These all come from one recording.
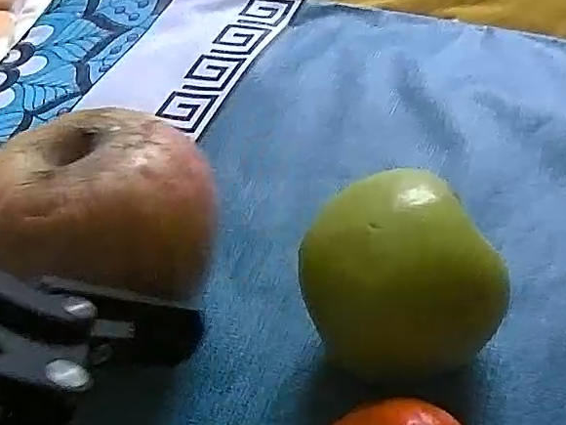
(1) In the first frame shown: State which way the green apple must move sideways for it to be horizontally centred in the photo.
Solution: left
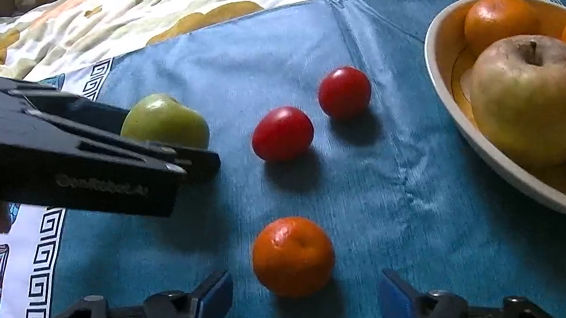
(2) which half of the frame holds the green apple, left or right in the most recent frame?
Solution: left
